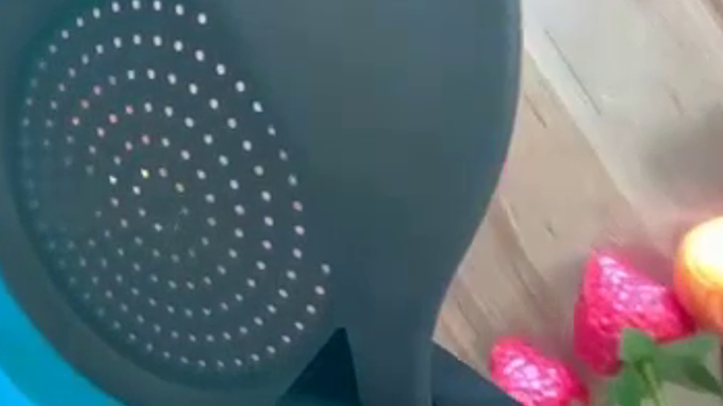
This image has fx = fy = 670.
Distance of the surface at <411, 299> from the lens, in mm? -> about 67 mm
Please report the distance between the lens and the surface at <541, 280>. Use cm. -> about 21.2 cm
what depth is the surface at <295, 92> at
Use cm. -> about 6.5 cm
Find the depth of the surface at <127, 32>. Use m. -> about 0.152 m
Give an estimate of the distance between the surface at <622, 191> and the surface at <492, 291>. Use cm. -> about 5.1 cm
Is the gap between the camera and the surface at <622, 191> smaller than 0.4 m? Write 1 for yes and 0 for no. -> 1
